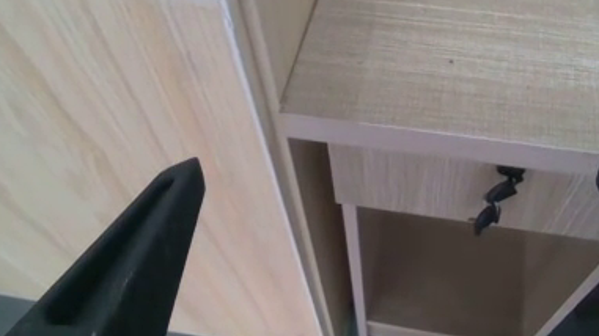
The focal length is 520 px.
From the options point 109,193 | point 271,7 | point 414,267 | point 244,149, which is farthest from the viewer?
point 414,267

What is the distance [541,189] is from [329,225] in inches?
9.76

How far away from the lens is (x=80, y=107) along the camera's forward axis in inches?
15.18

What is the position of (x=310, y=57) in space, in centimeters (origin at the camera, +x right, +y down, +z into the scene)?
(0.9, -8.3, 39.3)

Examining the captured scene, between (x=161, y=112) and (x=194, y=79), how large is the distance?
50 mm

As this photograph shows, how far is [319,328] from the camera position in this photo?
0.73 m

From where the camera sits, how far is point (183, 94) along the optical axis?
1.151 feet

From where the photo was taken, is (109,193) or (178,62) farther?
(109,193)

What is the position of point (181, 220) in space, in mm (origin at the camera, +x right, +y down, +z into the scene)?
(-26, 12, 117)

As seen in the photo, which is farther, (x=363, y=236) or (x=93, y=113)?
(x=363, y=236)

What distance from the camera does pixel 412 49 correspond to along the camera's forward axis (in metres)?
0.39

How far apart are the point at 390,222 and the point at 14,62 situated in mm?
696

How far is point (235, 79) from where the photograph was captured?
0.33 m

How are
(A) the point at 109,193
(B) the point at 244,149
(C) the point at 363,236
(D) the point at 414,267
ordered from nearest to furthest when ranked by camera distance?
(B) the point at 244,149
(A) the point at 109,193
(C) the point at 363,236
(D) the point at 414,267

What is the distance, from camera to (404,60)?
1.247 ft

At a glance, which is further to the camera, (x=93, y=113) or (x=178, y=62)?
(x=93, y=113)

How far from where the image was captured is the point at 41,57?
348 millimetres

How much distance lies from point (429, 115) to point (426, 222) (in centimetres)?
60.7

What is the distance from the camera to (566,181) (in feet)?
1.21

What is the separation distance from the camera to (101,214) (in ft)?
1.75

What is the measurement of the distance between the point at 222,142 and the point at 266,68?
7.5cm

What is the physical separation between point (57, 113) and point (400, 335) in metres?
0.67

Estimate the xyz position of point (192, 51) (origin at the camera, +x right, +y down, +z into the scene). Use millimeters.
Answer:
(-62, -68, 314)
